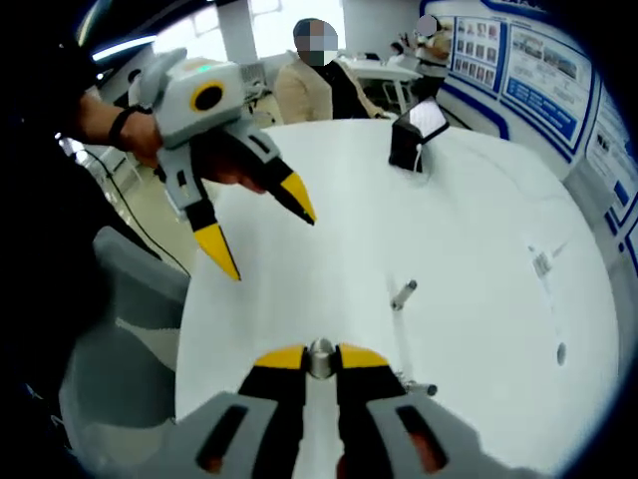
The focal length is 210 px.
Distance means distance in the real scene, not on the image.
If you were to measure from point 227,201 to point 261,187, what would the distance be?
0.202 metres

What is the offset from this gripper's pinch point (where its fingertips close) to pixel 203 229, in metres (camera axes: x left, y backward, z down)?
(0.090, -0.010, -0.075)

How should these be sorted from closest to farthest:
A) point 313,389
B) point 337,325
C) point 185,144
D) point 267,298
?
point 185,144
point 313,389
point 337,325
point 267,298

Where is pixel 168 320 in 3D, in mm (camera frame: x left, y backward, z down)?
(243, -251, 116)

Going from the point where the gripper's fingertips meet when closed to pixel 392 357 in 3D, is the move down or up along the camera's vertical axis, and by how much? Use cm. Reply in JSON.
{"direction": "down", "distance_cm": 5.8}

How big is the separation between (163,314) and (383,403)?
0.331 m

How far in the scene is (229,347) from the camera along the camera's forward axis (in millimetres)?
211

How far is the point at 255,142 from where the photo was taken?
0.544 feet

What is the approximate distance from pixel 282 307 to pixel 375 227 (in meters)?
0.170

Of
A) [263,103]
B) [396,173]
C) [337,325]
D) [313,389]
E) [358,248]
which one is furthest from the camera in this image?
[263,103]

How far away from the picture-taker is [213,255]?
0.448 ft

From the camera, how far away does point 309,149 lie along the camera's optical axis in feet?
1.422

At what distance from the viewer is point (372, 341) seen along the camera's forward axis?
20.8 cm

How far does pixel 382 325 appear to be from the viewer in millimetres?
217

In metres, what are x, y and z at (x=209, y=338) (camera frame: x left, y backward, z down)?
(0.140, -0.216, 0.114)

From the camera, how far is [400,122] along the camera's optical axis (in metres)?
0.444

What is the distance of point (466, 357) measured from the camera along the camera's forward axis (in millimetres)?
179

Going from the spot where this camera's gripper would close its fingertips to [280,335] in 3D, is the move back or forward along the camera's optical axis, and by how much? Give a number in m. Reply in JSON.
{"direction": "forward", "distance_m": 0.093}

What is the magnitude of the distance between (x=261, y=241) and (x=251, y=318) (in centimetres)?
11.3

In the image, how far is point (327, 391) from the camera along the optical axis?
18.0 cm

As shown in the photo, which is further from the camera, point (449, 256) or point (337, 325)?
point (449, 256)

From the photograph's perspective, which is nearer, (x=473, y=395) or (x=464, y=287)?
(x=473, y=395)

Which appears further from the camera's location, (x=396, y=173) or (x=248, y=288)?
(x=396, y=173)

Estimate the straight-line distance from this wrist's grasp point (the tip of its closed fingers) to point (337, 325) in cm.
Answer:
10.0

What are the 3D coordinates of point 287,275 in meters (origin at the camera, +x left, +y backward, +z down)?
(0.044, -0.261, 0.036)

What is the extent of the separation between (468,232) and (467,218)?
0.032 metres

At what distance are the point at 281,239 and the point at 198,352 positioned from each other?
0.195 metres
